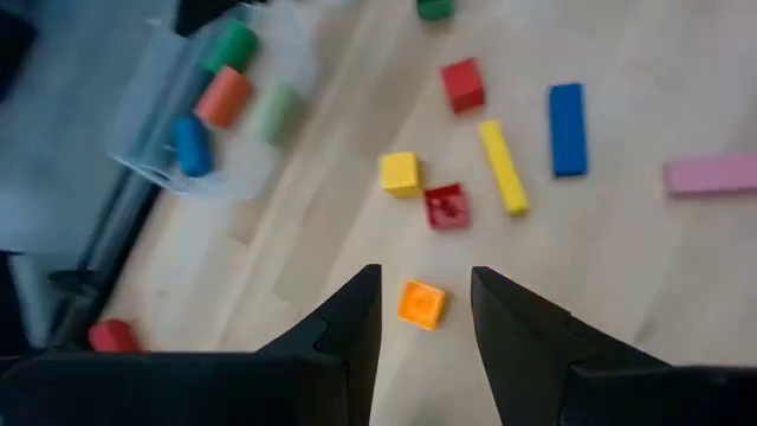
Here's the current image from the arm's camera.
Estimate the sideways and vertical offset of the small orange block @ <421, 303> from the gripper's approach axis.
Right: 2 centimetres, then down: 11 centimetres.

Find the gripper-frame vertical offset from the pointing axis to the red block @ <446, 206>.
Down: 4 centimetres.

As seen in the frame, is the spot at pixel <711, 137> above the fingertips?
Yes.

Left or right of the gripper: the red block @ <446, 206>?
Right.

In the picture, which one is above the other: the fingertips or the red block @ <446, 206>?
The red block @ <446, 206>.

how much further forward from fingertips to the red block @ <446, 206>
20 centimetres.

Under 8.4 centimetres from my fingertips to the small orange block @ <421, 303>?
No.

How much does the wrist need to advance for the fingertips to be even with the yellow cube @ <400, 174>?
21 centimetres.

